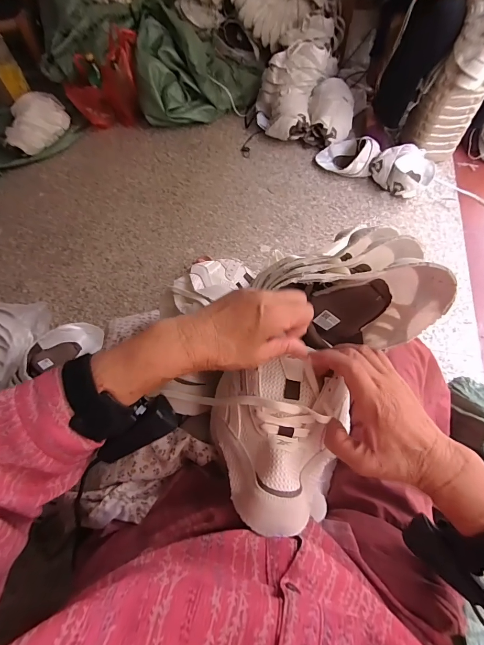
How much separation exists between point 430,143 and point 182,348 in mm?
1347

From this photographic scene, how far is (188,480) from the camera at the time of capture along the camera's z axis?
1.234ft

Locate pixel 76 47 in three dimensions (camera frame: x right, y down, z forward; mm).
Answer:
(-681, -1131, 1339)

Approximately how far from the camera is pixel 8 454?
222 mm

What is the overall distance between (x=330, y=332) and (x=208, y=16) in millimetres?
1737

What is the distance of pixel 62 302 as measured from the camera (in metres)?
0.996

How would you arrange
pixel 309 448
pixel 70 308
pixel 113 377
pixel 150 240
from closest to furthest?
1. pixel 113 377
2. pixel 309 448
3. pixel 70 308
4. pixel 150 240

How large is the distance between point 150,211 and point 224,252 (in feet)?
1.129

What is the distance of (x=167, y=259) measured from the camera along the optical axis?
1064mm

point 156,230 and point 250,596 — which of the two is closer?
point 250,596

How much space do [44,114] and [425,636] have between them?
1.819 metres

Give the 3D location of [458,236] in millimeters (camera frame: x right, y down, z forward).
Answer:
(709, -281, 1066)

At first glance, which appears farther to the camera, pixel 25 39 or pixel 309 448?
pixel 25 39

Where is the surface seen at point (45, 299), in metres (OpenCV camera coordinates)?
(-0.606, -0.072, 1.003)

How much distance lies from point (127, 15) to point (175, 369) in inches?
70.71

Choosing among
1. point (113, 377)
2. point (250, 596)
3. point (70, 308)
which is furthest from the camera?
point (70, 308)

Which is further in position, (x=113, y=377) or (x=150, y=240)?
(x=150, y=240)

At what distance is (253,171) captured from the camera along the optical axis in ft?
4.171

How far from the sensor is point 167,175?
1273mm

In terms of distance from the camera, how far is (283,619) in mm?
191

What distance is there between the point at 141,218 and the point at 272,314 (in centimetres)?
104.3

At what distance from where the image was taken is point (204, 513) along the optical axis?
32.0cm

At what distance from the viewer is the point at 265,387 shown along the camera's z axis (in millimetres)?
325
